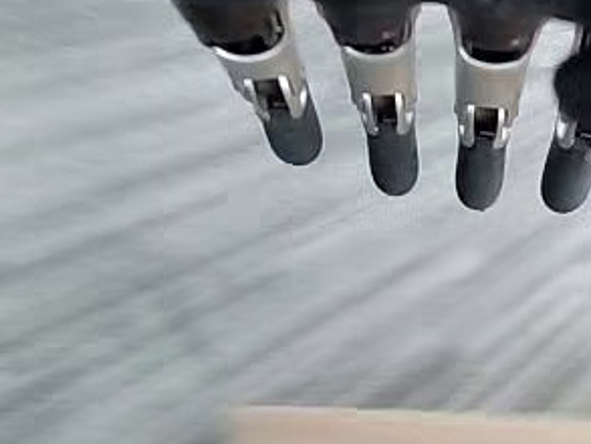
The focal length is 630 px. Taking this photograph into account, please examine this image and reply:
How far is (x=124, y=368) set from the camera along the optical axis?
2.099 ft

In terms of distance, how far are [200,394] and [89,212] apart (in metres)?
0.201

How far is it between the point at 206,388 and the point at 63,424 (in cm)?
13.3

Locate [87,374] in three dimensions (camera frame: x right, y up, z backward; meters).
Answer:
(-0.189, -0.143, -0.623)

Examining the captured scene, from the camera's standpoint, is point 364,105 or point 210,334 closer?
point 364,105

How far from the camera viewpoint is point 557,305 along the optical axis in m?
0.970

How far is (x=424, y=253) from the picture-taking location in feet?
2.806

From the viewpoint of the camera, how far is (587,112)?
2.40 inches

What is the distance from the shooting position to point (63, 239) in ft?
2.121

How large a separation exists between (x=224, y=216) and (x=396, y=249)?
23.1 centimetres

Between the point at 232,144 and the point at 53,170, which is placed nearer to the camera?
the point at 53,170

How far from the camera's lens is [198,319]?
686 mm

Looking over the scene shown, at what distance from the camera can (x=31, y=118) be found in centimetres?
66.4

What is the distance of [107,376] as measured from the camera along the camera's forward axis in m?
0.631

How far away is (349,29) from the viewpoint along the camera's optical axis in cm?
13.5

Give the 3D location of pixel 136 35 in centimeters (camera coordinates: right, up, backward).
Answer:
(-14.8, 17.6, -73.1)

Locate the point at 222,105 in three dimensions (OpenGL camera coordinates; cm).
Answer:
(-7.2, 11.9, -75.8)

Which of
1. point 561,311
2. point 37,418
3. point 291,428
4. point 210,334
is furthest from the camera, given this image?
point 561,311

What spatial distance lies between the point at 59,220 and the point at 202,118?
18.5 cm

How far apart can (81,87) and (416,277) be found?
42.5 cm

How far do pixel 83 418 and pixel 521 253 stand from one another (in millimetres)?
654

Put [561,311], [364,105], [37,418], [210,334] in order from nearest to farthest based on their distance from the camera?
[364,105], [37,418], [210,334], [561,311]

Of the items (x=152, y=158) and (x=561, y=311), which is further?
(x=561, y=311)
